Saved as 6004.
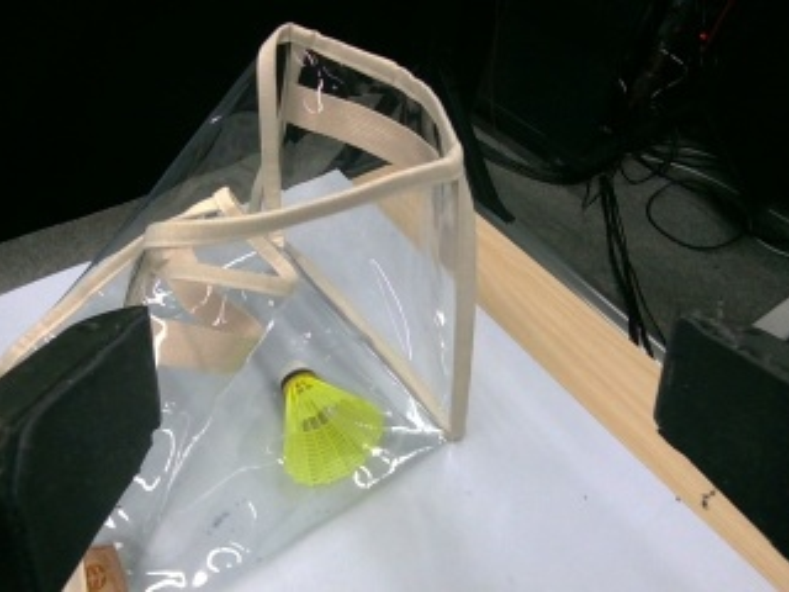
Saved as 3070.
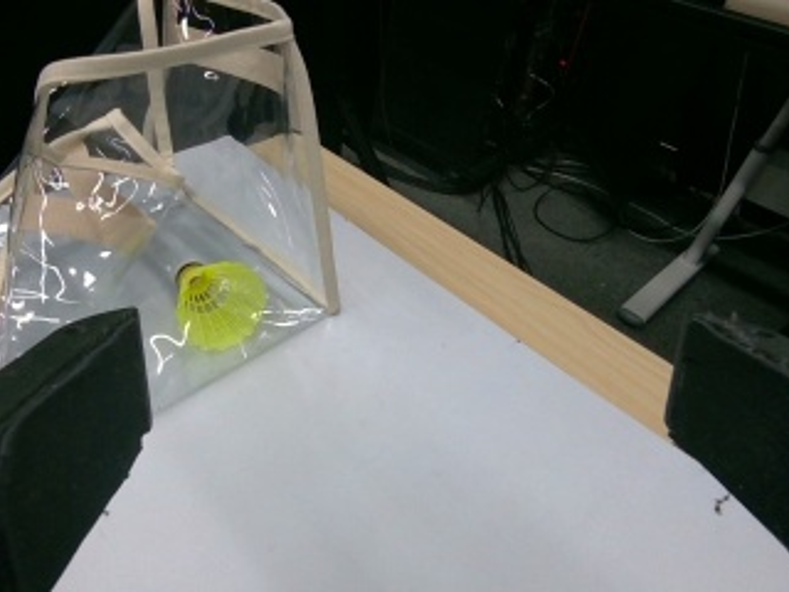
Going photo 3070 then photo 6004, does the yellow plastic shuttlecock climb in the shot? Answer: No
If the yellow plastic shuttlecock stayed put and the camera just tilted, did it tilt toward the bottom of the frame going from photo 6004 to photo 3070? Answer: Yes
